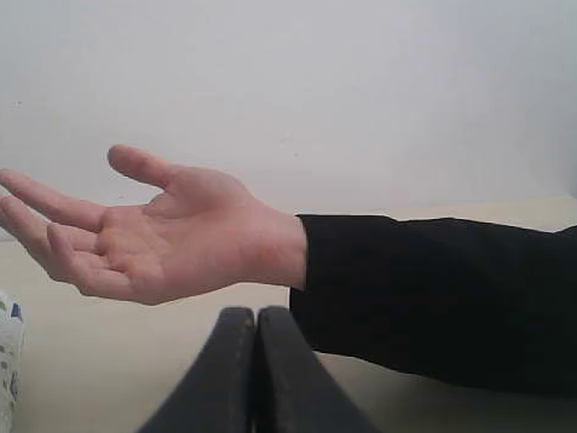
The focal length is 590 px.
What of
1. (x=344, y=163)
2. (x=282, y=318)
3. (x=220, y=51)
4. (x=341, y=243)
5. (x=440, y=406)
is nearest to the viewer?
(x=282, y=318)

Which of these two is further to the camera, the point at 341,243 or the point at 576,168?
the point at 576,168

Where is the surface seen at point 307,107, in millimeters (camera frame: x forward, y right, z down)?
(671, 22, -124)

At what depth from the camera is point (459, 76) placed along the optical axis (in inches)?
26.75

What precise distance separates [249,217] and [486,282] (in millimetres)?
136

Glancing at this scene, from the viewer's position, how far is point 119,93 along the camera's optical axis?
63.8 centimetres

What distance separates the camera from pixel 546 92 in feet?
2.301

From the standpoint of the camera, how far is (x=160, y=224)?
34.2 centimetres

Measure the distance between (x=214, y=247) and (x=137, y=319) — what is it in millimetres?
250

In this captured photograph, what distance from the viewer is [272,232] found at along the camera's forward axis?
1.089 ft

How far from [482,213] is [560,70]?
18.3 cm

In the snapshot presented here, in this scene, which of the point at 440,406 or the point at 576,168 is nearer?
the point at 440,406

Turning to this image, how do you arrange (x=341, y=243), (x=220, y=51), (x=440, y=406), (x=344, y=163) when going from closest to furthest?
(x=341, y=243)
(x=440, y=406)
(x=220, y=51)
(x=344, y=163)

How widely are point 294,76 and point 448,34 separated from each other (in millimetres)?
173

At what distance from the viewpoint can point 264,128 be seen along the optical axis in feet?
2.220

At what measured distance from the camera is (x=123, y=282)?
1.025 feet

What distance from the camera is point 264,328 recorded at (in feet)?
0.345

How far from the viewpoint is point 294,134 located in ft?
2.247

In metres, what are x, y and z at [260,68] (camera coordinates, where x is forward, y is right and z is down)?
(0.645, -0.030, -0.162)

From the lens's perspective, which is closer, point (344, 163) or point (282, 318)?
point (282, 318)

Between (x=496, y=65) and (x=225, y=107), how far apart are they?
1.007ft

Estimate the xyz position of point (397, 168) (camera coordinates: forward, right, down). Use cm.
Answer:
(72.0, 13.0, -5.7)

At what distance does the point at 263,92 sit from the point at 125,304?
272mm
